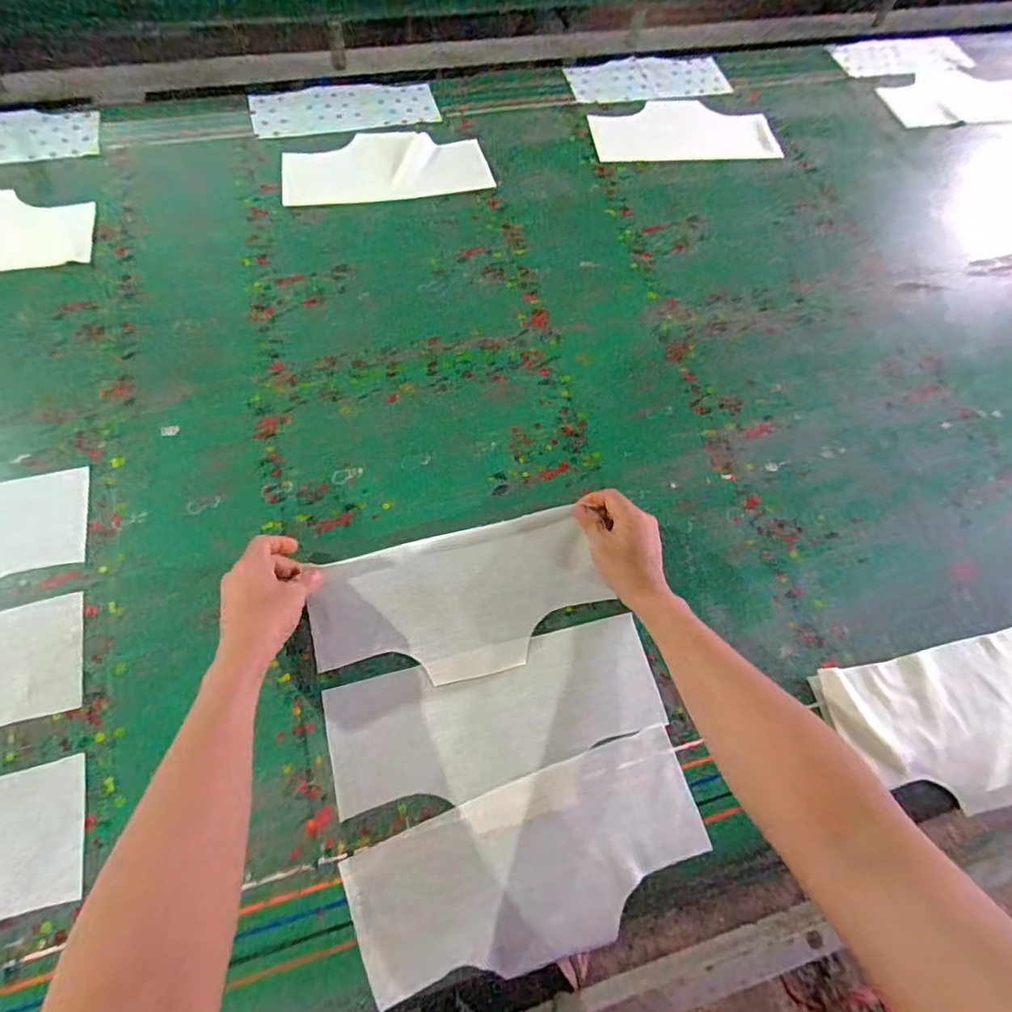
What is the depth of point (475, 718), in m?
0.525
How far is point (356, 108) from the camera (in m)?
0.899
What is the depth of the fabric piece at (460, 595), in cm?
56.1
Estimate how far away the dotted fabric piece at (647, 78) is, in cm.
99.4
